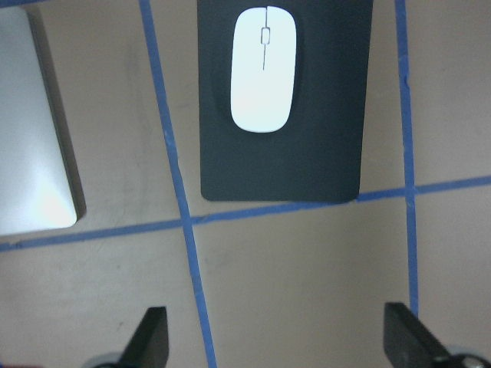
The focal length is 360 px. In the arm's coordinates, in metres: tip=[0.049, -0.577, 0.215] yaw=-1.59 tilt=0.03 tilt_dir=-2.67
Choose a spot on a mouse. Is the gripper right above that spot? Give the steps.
Mouse: pixel (265, 34)
Going straight down, the gripper lands at: (255, 209)
Error right in the image ≈ 0.012 m
Error up in the image ≈ 0.170 m
Image right, in the arm's axes = (cos(yaw), sin(yaw)) = (cos(-1.59), sin(-1.59)) = (-0.019, -1.000)
Image up, in the arm's axes = (-sin(yaw), cos(yaw)) = (1.000, -0.019)
Move = error right × image right + error up × image up = 0.012 × (-0.019, -1.000) + 0.170 × (1.000, -0.019) = (0.170, -0.015) m
Goal = tip + move = (0.049, -0.577) + (0.170, -0.015) = (0.219, -0.592) m
Length of the move = √(0.170² + (-0.015)²) = 0.171 m
Lined up (within 0.02 m)? 0.171 ≥ 0.02, so no
